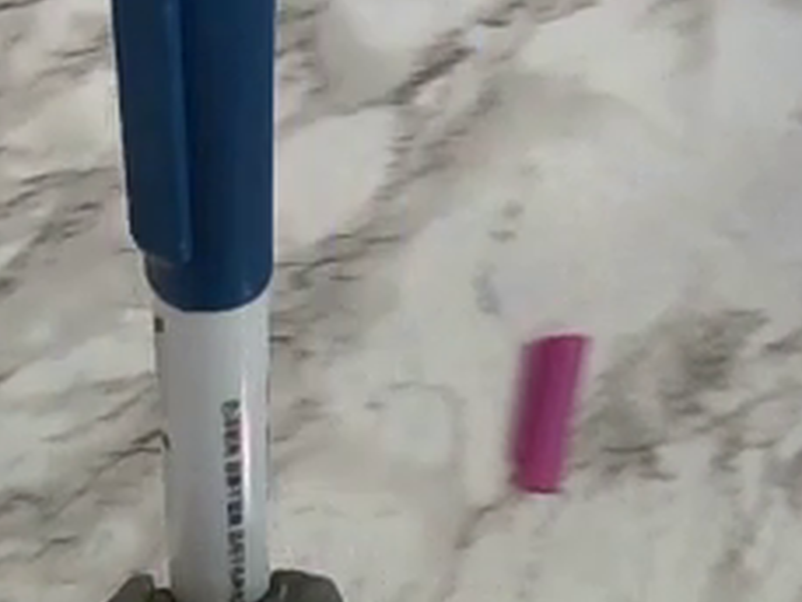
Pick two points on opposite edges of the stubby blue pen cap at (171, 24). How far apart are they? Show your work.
True size ~ 1.2 cm
Opposite edges: (113, 24), (274, 24)
Size in the image = 274 - 113 = 161 px
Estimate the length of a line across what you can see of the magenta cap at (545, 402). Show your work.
True size ~ 4.0 cm
Opposite edges: (529, 492), (558, 337)
Size in the image = sqrt((558 - 529)**2 + (492 - 337)**2) = 158 px
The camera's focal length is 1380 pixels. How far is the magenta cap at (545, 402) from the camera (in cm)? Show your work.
Distance from the camera = focal length * true size / size in the image = 1380 * 4.0 / 158 = 34.9 cm
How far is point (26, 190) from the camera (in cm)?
27.8
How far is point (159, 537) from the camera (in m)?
0.294
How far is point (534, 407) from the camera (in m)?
0.350
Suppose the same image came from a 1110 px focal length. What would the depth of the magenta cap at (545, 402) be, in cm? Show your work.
Distance from the camera = focal length * true size / size in the image = 1110 * 4.0 / 158 = 28.1 cm
